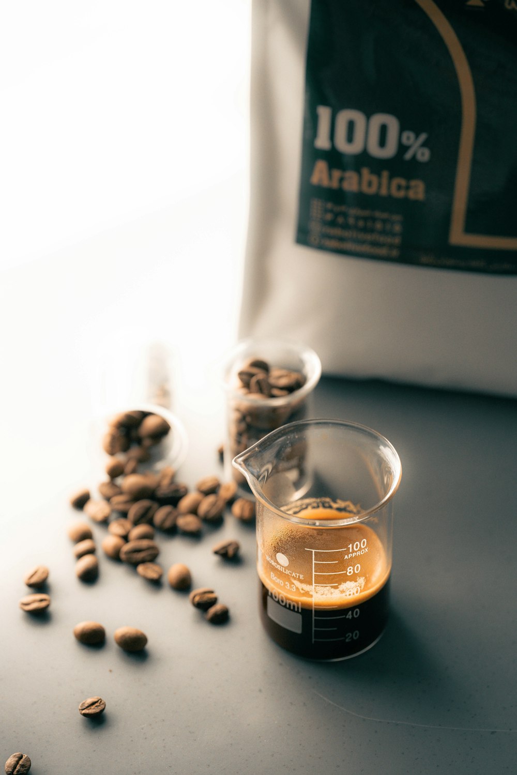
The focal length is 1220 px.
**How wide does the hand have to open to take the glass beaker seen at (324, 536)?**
4.7 cm

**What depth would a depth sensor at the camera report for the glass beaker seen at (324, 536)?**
41.6 cm

